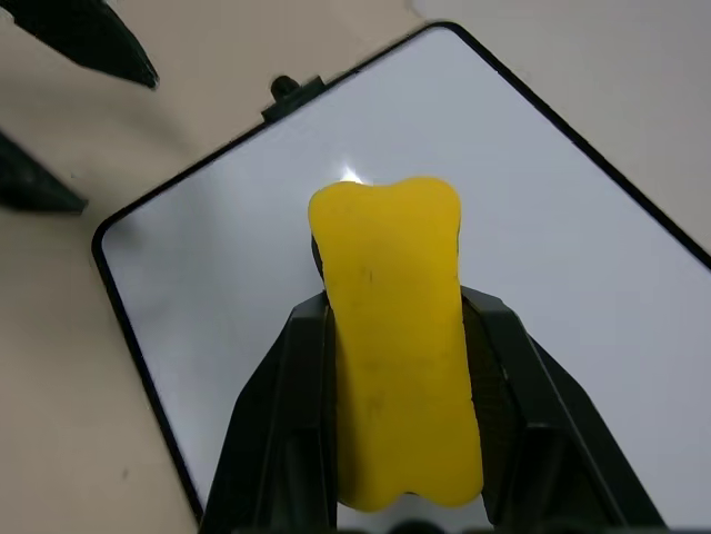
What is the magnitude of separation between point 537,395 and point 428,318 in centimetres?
2.6

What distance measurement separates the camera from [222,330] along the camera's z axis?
14.8 centimetres

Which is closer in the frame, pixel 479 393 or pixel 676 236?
pixel 479 393

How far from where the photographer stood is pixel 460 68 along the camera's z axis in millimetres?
172

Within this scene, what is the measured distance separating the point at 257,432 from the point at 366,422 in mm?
24

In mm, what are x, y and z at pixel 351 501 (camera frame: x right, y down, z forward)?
(0, 41, 77)

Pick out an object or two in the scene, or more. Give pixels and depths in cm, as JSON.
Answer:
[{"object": "eraser", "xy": [394, 335], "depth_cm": 8.4}]

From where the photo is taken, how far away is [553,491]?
0.06 m

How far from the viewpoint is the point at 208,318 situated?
0.15 m

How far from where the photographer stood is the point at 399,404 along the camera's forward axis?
8.1cm

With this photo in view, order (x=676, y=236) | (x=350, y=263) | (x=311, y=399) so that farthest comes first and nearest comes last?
(x=676, y=236), (x=350, y=263), (x=311, y=399)

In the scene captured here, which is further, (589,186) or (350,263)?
(589,186)

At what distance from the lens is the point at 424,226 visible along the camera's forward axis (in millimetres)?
93

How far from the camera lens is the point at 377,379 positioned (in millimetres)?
82

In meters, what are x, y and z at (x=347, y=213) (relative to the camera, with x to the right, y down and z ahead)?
(0.000, -0.012, 0.095)

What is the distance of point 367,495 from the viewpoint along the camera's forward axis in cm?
7.7

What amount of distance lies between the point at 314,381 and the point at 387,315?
2.4 cm

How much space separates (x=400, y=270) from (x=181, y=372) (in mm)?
93
